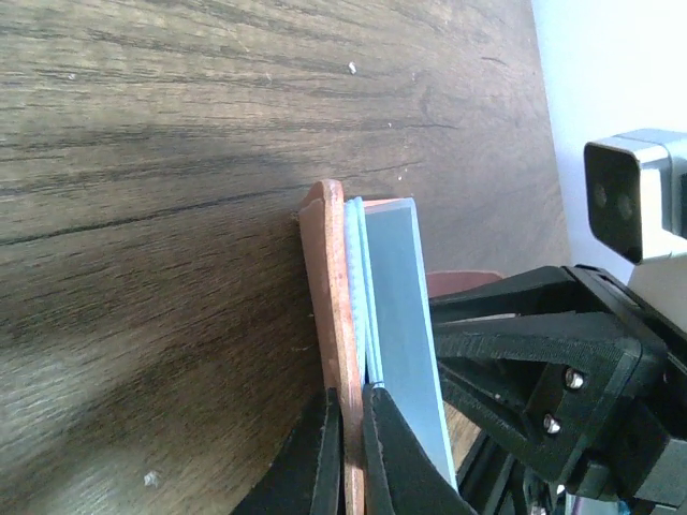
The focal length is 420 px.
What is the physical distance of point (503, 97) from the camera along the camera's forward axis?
0.38 m

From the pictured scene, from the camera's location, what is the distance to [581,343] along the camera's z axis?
139 millimetres

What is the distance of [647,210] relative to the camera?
13.7cm

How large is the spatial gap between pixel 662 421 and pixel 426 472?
0.12 m

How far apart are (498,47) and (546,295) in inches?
11.88

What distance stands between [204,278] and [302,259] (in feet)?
0.14

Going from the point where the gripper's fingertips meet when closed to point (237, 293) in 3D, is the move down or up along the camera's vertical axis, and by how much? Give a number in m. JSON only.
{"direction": "up", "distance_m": 0.025}

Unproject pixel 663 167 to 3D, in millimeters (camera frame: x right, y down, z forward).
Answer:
(100, -30, 131)

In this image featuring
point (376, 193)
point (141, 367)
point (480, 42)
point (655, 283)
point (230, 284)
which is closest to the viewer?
point (141, 367)

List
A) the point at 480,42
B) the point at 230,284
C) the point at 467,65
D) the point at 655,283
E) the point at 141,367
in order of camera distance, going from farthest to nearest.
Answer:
1. the point at 480,42
2. the point at 467,65
3. the point at 655,283
4. the point at 230,284
5. the point at 141,367

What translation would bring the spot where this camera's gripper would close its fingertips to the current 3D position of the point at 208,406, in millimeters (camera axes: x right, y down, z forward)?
(-40, 7, 25)

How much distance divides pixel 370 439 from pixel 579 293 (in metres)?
0.14

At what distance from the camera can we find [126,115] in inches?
4.27

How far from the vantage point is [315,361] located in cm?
15.6

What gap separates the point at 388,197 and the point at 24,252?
0.495 ft

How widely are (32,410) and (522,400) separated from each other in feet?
0.54

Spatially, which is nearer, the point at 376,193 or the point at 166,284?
the point at 166,284

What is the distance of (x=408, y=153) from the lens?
0.751 ft

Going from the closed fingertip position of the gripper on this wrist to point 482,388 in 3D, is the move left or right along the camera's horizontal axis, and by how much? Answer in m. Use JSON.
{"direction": "right", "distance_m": 0.053}

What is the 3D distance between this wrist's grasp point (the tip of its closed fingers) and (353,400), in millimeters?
15

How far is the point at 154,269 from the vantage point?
111 mm

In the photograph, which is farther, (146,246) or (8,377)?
(146,246)

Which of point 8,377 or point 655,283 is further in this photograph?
point 655,283

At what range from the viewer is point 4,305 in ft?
0.28

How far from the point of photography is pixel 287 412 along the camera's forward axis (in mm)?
143

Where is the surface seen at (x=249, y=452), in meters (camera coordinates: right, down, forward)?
(-0.030, 0.059, 0.130)

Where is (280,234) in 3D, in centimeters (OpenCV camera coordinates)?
(-2.4, -0.9, 14.8)
